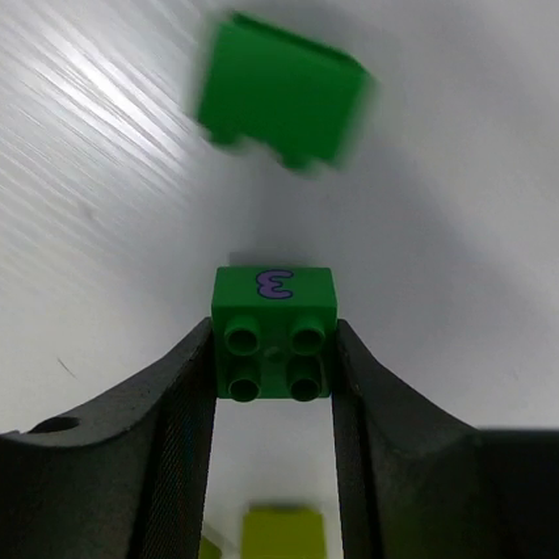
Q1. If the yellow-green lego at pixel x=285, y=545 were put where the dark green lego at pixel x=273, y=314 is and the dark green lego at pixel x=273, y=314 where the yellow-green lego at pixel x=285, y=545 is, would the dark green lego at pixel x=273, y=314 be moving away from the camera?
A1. Yes.

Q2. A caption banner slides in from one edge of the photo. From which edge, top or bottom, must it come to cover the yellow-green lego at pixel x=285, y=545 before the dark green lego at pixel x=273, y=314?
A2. Bottom.

